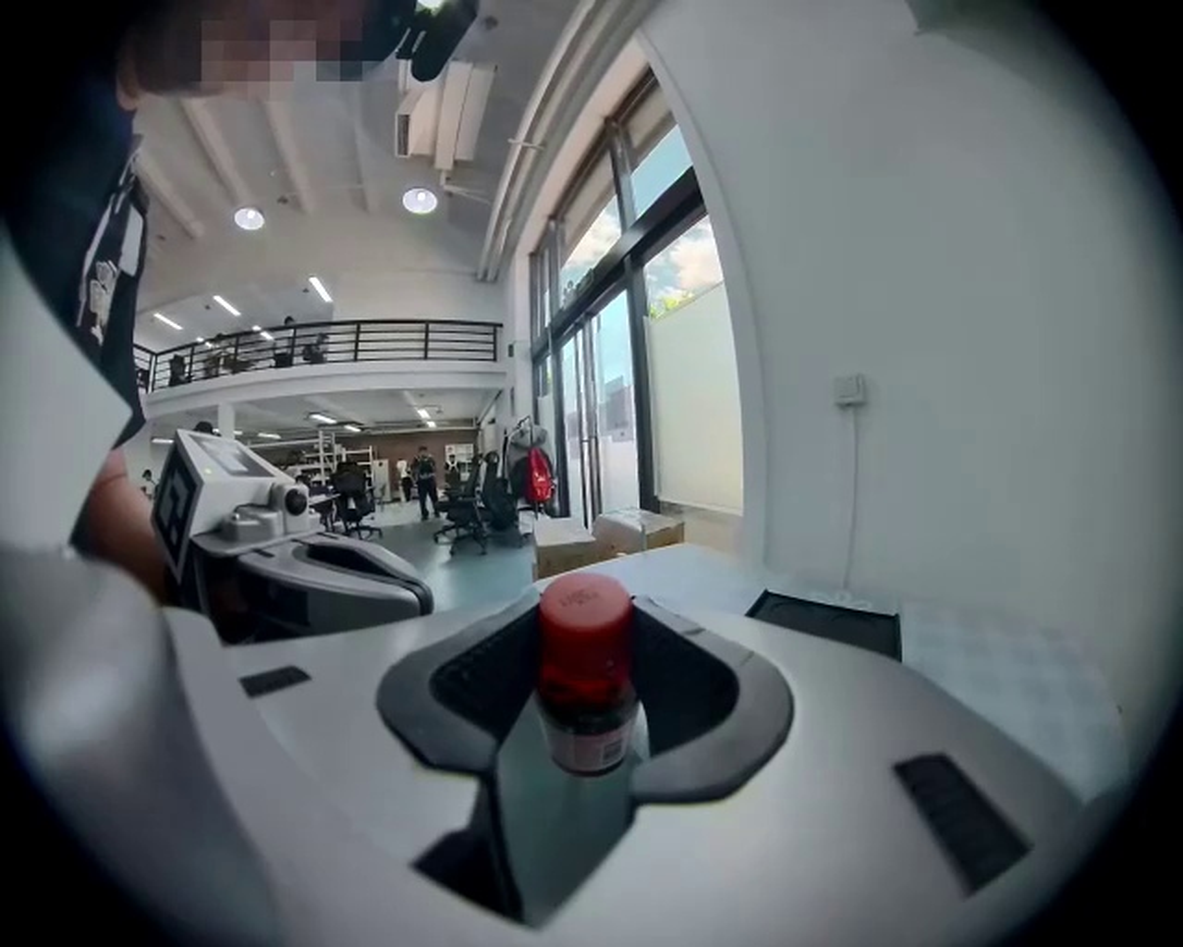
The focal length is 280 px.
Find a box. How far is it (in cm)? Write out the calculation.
Position in the image: (564, 548)
Edge pixels: (535, 549), (596, 549)
Apparent span = 596 - 535 = 61 px
True span: about 28.3 cm
Distance = focal length * true span / apparent span = 280 * 28.3 / 61 = 129.9 cm
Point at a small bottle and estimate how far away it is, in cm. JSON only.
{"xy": [585, 613], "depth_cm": 8.5}
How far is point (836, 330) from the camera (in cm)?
61.4
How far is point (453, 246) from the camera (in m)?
4.285
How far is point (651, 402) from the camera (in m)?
1.909
